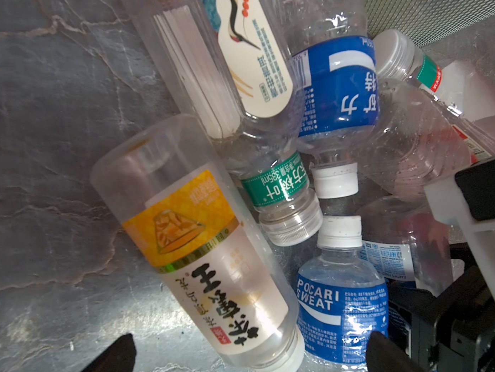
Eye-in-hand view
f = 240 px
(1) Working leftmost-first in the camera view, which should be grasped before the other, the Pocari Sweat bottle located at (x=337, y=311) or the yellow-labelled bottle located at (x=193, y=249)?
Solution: the yellow-labelled bottle
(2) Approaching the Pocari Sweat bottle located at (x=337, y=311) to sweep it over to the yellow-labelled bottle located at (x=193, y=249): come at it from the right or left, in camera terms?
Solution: right
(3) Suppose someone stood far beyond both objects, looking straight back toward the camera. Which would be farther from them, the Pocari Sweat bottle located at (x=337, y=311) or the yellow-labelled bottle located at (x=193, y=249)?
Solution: the yellow-labelled bottle
